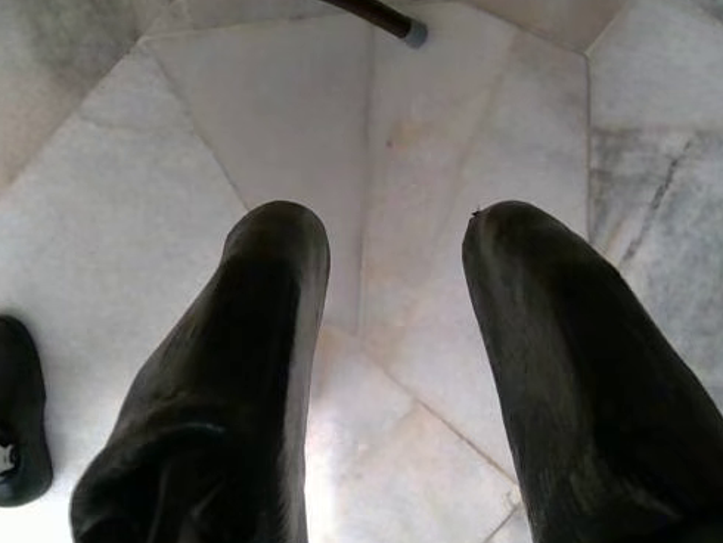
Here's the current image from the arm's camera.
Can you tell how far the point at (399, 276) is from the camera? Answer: Maybe 658 mm.
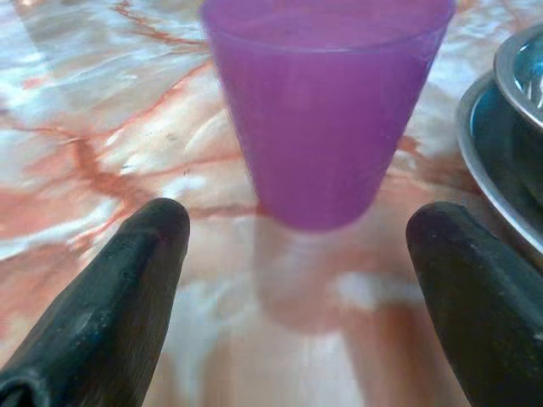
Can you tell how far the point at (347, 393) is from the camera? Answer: Maybe 103 mm.
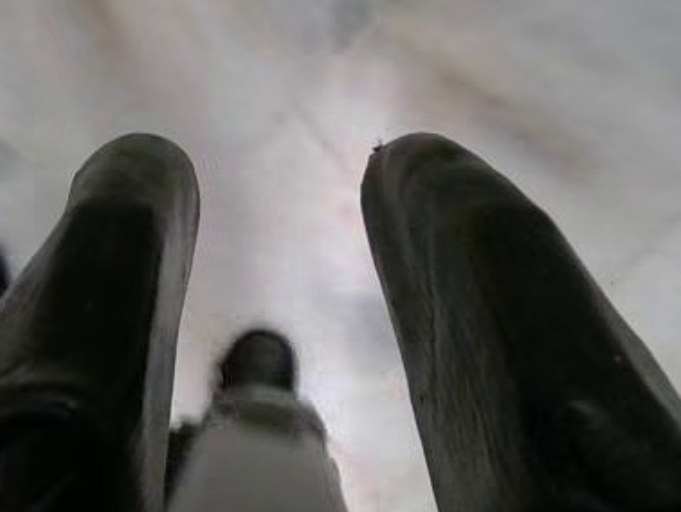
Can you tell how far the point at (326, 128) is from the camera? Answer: Maybe 652 mm.
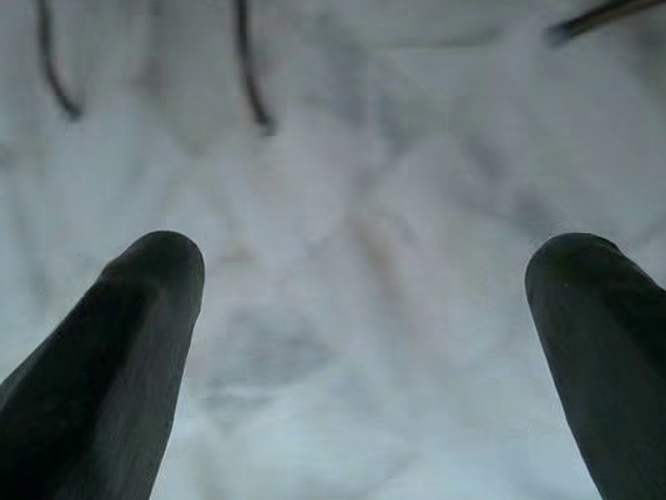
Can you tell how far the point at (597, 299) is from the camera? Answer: Maybe 79 mm.
